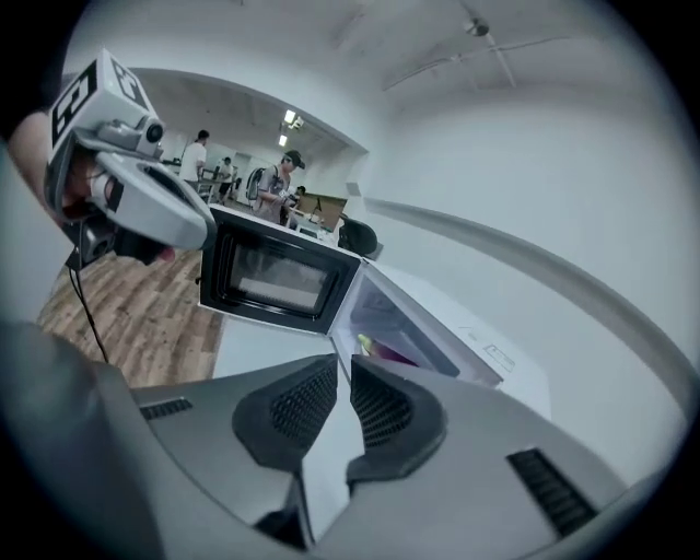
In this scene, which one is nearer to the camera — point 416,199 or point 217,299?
point 217,299

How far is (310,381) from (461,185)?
1.660 m

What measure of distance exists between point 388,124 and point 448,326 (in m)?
3.072

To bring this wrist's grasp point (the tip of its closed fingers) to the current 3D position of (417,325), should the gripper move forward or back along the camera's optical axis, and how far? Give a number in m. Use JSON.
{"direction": "forward", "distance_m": 0.131}

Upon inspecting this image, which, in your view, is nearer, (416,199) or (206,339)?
(206,339)

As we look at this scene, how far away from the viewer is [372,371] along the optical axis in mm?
83

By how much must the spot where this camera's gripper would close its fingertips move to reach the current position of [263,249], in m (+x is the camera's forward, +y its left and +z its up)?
(0.230, 0.176, 0.110)

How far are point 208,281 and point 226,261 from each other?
0.229ft

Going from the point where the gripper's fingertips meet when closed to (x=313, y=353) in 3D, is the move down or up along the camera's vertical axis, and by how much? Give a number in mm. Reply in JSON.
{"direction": "down", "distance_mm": 147}

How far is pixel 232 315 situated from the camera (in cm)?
37.0

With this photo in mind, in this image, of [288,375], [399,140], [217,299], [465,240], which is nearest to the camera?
[288,375]

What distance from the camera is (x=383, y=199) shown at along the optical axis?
6.542ft

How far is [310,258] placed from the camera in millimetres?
367

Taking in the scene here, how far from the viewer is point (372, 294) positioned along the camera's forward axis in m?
0.470

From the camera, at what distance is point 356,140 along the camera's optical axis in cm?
202.2

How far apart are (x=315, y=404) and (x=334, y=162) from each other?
15.826 feet

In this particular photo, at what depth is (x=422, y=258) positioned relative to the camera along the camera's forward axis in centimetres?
150.4

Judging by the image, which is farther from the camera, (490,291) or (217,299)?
(490,291)

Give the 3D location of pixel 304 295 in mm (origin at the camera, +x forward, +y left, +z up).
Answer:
(413, 108, -51)

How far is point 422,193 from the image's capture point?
1.479 m

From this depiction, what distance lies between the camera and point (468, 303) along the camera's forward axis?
42.32 inches

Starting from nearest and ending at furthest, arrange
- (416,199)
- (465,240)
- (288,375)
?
(288,375) < (465,240) < (416,199)

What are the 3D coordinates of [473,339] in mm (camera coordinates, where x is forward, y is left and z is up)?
(189, -175, -88)

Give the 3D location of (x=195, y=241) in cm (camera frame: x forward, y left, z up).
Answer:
(9.0, 10.6, 2.4)

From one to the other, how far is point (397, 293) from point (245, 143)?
19.304 ft

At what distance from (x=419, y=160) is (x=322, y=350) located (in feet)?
6.868

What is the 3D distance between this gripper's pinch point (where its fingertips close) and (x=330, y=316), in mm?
343
